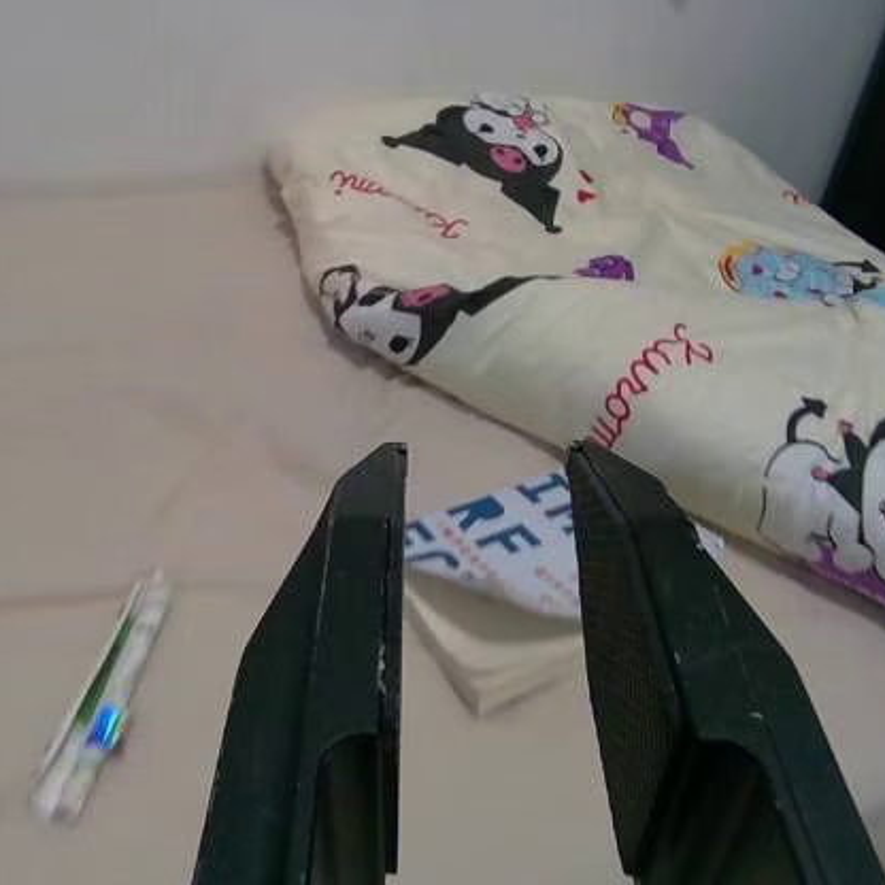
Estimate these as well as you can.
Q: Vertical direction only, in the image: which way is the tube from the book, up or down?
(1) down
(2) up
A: 1
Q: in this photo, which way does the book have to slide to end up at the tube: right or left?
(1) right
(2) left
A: 2
